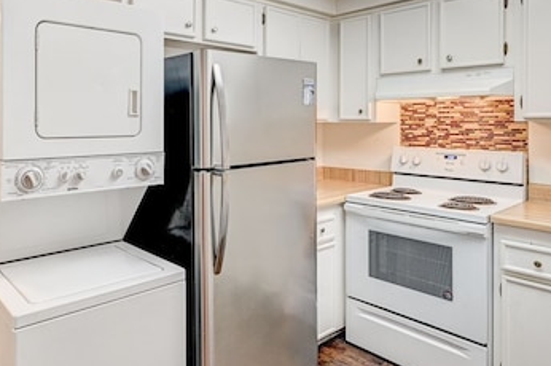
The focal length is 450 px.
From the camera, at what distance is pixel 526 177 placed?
2.90 meters

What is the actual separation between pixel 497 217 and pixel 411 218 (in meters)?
0.41

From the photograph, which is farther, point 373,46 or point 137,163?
point 373,46

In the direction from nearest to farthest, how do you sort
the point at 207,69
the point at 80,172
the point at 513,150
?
1. the point at 80,172
2. the point at 207,69
3. the point at 513,150

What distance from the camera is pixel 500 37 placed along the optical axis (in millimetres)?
2661

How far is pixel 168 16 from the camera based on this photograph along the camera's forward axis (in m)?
2.22

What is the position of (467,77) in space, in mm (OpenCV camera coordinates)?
(1093, -633, 2791)

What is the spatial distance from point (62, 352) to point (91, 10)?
1.13 meters

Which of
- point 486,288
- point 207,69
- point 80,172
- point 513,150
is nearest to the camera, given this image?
point 80,172

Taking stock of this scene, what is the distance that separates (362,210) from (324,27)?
1383mm

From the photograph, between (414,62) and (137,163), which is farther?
(414,62)

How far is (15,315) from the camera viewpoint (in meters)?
1.28

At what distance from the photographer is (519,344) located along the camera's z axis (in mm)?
2436

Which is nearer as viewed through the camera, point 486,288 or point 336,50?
point 486,288

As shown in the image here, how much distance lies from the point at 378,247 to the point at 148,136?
164 centimetres

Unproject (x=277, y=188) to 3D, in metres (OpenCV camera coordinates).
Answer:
(0.00, 0.02, 2.25)

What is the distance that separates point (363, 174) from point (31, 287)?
2638mm

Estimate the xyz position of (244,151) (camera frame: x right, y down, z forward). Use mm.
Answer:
(-149, -146, 2049)

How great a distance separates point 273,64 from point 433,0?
52.4 inches

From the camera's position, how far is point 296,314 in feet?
8.03

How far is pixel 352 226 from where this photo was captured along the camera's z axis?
2.93m

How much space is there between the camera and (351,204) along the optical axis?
290 cm

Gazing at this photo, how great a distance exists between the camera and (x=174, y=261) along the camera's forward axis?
2.07 metres
